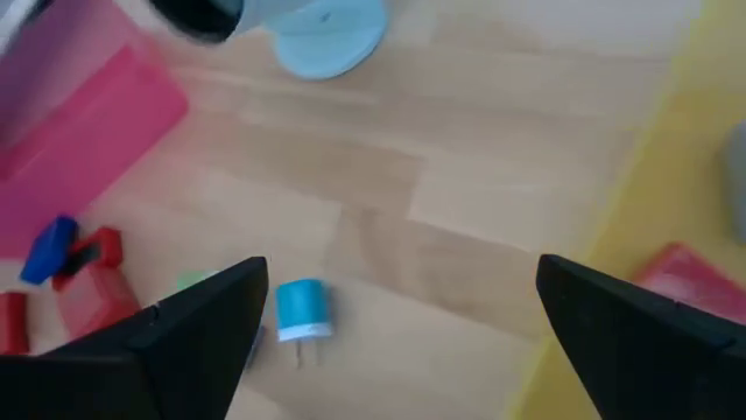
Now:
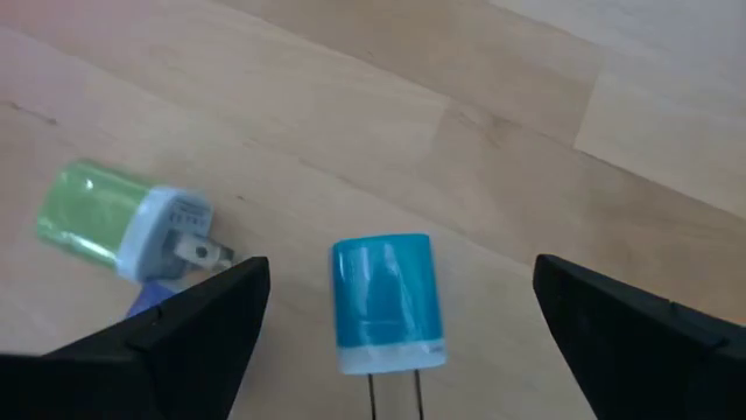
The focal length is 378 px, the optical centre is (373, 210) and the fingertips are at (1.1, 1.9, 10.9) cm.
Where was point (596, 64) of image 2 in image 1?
[417, 168]
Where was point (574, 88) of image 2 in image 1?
[404, 184]
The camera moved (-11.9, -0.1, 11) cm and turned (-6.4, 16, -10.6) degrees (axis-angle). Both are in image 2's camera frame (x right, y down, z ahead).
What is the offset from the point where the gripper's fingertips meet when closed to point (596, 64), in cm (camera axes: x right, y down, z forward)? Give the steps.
Match in image 1: (417, 168)
Lens distortion: small
Without the rotation = (417, 168) rotated by (6.4, -16, 10.6) degrees = (322, 123)
Shift in x = 322 - 596 = -274 px
Pixels from centre = 322 - 373 = -51 px
Depth = (focal length · move right - pixels from centre · move ahead) / shift = (378 · (-11.9) - (-51) · 11) / (-274) = (-4498.2 - (-561)) / (-274) = -3937.2 / (-274) = 14.4 cm
Right of the camera = (x - centre x) · depth / focal length = (596 - 373) · 14.4 / 378 = 8.5 cm
Down from the camera = (y - centre y) · depth / focal length = (64 - 210) · 14.4 / 378 = -5.6 cm
From the fingertips = (right, down, depth) - fingertips = (8.5, -5.6, 14.4) - (1.1, 1.9, 10.9) = (7.4, -7.5, 3.5) cm
Between the fingers? no
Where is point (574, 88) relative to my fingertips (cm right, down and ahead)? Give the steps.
Match in image 1: (404, 184)
Lens distortion: small
Without the rotation = (404, 184) rotated by (6.4, -16, 10.6) degrees = (306, 137)
Shift in x = 306 - 574 = -268 px
Pixels from centre = 306 - 373 = -67 px
Depth = (focal length · move right - pixels from centre · move ahead) / shift = (378 · (-11.9) - (-67) · 11) / (-268) = (-4498.2 - (-737)) / (-268) = -3761.2 / (-268) = 14.0 cm
Right of the camera = (x - centre x) · depth / focal length = (574 - 373) · 14.0 / 378 = 7.4 cm
Down from the camera = (y - centre y) · depth / focal length = (88 - 210) · 14.0 / 378 = -4.5 cm
From the fingertips = (right, down, depth) - fingertips = (7.4, -4.5, 14.0) - (1.1, 1.9, 10.9) = (6.3, -6.4, 3.1) cm
Between the fingers? no
